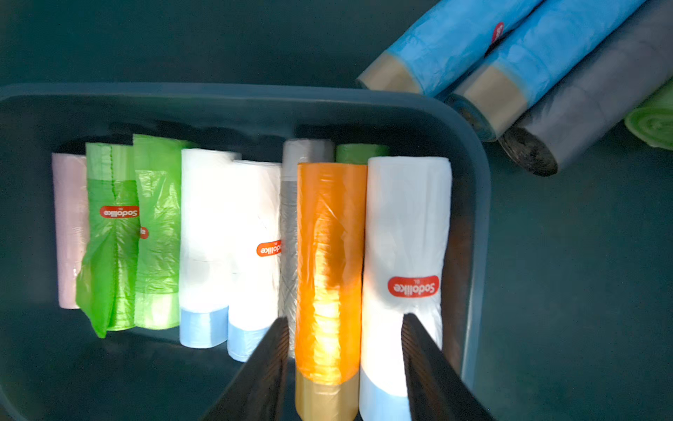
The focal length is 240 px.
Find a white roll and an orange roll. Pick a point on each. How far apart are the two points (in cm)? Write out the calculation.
White roll: at (404, 225), depth ≈ 12.3 cm
Orange roll: at (330, 255), depth ≈ 13.6 cm
Offset across the image ≈ 4.3 cm
Depth offset = 13.6 − 12.3 = 1.3 cm
Distance = √(offset across the image² + depth offset²) = √(4.3² + 1.3²) = 4.5 cm
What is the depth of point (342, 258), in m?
0.14
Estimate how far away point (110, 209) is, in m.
0.19
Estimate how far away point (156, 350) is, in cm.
23.8
